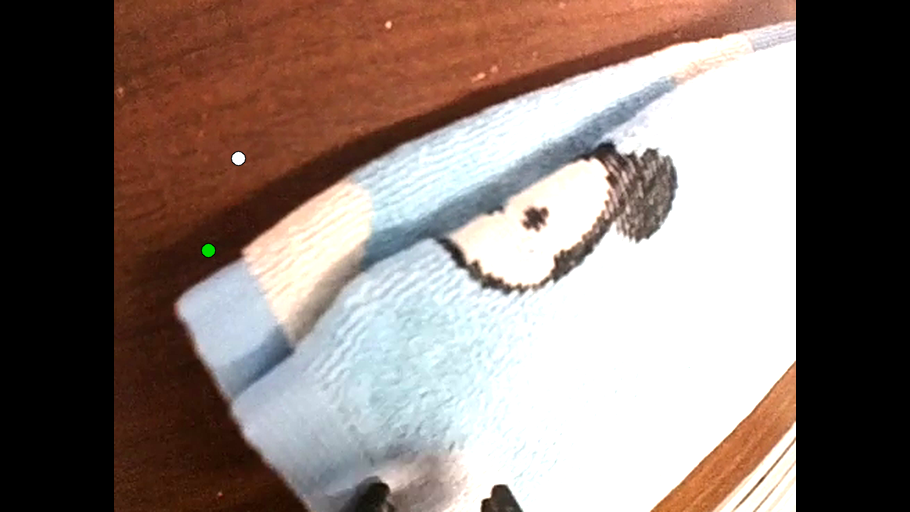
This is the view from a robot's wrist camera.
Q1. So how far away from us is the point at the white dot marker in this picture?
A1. 7.9 cm

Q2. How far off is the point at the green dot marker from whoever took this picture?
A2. 7.8 cm

